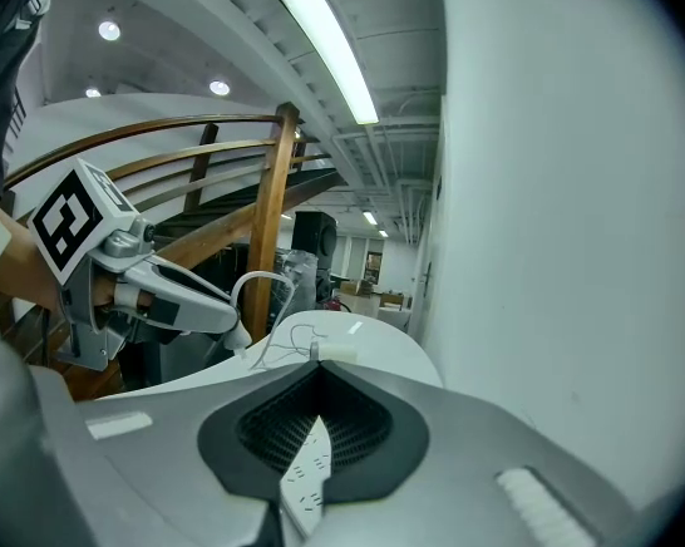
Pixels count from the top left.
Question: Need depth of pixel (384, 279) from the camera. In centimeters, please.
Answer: 438.3 centimeters

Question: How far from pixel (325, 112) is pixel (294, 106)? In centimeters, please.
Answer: 42.4 centimeters

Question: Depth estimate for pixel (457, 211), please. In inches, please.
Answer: 27.3 inches

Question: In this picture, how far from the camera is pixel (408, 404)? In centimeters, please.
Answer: 6.6 centimeters

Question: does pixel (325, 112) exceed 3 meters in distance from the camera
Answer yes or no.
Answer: no

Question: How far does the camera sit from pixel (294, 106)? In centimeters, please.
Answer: 125.0 centimeters

